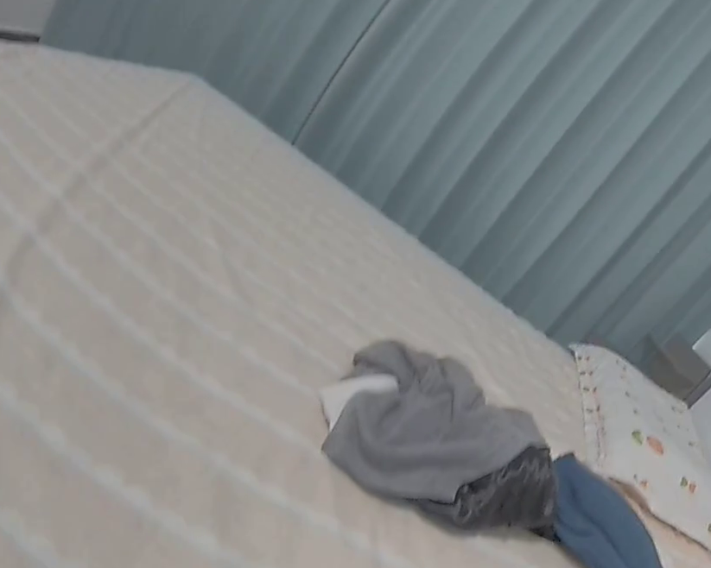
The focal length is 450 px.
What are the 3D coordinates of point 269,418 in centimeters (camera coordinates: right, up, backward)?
(-9.3, -13.4, -46.6)

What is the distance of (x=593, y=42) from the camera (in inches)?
50.93

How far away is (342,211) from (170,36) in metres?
1.33

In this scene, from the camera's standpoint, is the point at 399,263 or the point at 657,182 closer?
the point at 399,263

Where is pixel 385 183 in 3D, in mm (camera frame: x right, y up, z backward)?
(100, 365, -1661)

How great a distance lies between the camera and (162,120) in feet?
3.31

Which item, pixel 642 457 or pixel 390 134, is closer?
pixel 642 457

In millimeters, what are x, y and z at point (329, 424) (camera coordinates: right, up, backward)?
(-32, -149, -482)

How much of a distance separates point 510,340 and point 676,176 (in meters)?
0.91

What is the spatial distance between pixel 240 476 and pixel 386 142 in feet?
4.68

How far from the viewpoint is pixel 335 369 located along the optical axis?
597 millimetres

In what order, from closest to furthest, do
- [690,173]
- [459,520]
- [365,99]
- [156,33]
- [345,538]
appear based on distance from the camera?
[345,538]
[459,520]
[690,173]
[365,99]
[156,33]

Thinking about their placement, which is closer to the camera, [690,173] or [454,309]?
[454,309]

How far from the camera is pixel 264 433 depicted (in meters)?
0.44

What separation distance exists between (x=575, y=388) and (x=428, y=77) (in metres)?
1.16

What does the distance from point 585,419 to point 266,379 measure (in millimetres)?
724

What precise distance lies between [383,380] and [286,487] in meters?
0.19

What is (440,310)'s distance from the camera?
969 millimetres

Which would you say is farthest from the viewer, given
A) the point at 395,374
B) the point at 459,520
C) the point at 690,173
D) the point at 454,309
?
the point at 690,173

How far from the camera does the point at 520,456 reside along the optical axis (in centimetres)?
46.0

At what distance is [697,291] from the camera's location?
1327mm

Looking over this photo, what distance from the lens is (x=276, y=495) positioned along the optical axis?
387mm

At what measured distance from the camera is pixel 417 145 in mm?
1589
